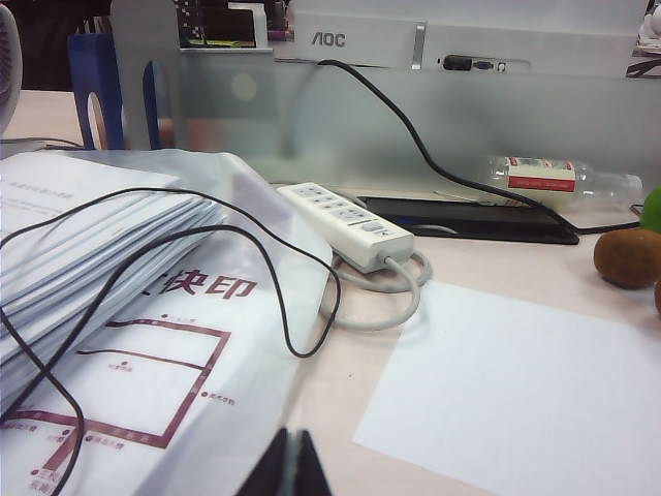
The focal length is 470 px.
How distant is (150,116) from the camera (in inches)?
22.21

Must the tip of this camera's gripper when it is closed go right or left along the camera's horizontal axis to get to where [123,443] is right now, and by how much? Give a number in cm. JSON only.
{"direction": "left", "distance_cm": 10.6}

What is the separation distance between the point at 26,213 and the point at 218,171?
18.3 centimetres

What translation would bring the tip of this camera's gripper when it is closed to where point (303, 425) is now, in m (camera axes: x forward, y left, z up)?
(0.205, 0.014, -0.075)

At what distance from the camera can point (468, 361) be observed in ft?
1.18

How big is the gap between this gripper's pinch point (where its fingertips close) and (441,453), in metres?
0.22

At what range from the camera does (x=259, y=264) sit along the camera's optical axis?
0.41 meters

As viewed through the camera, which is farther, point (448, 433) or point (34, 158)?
point (34, 158)

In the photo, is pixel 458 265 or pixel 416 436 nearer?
pixel 416 436

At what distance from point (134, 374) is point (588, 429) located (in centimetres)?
29.1

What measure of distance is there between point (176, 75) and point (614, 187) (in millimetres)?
587

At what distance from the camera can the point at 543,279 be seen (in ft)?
1.54

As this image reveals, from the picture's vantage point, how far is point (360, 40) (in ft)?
2.60

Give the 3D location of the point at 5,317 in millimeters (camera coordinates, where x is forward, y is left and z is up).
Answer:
(272, 193, -40)

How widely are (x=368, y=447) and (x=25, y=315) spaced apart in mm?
223

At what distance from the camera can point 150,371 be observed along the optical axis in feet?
0.97

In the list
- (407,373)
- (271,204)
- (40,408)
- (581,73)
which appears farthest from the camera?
(581,73)

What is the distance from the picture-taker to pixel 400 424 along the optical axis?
303mm

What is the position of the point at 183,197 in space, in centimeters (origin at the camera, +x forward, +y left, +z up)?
(40.3, 13.4, 4.4)

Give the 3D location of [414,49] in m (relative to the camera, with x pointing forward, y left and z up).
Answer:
(0.762, -0.122, 0.324)

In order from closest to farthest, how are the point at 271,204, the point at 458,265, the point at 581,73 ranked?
the point at 271,204 → the point at 458,265 → the point at 581,73

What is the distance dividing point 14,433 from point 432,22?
2.431 feet

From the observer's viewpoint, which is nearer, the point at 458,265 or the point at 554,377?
the point at 554,377

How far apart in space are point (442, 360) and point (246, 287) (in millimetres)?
165

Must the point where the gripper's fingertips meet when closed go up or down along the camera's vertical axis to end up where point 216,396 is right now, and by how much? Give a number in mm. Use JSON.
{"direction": "down", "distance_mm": 52}

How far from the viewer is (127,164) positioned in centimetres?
49.1

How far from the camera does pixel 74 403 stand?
10.59 inches
